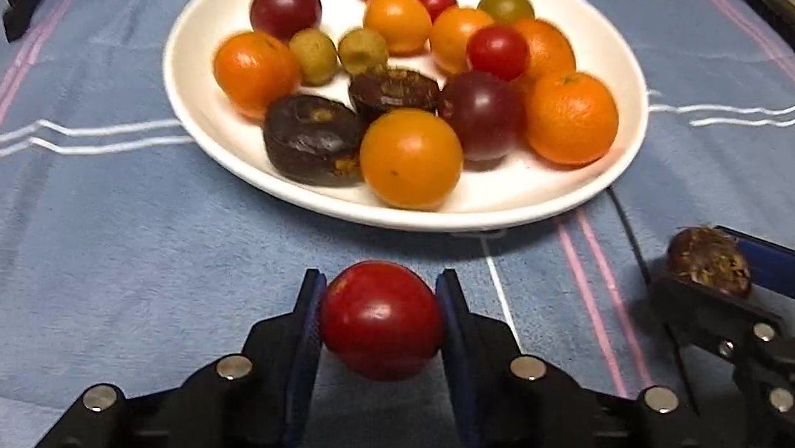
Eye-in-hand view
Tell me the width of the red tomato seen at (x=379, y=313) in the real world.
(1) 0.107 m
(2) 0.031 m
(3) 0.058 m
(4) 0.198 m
(2) 0.031 m
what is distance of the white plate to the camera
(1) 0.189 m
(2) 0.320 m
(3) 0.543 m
(1) 0.189 m
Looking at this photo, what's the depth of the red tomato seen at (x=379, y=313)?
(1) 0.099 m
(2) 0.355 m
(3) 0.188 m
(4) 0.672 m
(1) 0.099 m
